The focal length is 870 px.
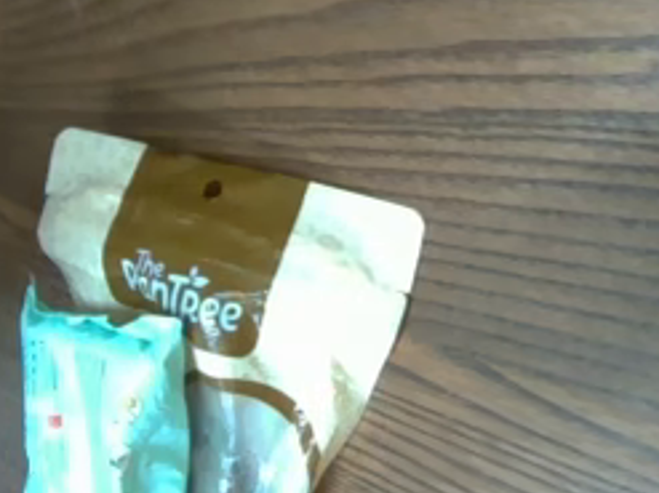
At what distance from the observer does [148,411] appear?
0.984 feet

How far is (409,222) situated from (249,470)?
0.338 ft

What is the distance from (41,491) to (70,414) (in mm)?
38

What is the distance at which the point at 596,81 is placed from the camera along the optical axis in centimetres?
24.4

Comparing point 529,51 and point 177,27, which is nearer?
point 529,51

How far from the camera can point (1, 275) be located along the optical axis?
1.415 ft

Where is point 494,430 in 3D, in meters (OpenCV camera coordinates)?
(0.054, 0.059, 0.283)

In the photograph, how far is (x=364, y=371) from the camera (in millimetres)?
304

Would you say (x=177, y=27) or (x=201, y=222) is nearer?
(x=201, y=222)

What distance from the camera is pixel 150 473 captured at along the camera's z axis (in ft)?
1.018

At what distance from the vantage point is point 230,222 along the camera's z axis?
305 mm

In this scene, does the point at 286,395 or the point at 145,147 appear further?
the point at 145,147

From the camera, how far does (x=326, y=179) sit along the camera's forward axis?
0.307m

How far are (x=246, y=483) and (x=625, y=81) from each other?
7.32 inches

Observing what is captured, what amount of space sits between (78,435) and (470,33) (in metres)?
0.198

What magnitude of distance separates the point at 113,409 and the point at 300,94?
4.91 inches

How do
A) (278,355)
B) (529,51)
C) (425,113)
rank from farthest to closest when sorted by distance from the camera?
(278,355)
(425,113)
(529,51)

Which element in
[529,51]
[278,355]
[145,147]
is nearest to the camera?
[529,51]

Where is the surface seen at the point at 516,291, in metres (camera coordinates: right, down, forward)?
(0.059, 0.014, 0.271)

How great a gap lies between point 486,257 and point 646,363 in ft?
0.190

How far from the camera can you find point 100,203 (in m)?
0.328

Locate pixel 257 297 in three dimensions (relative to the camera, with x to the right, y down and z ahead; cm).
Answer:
(-2.4, 1.6, 29.6)

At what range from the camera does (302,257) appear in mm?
295
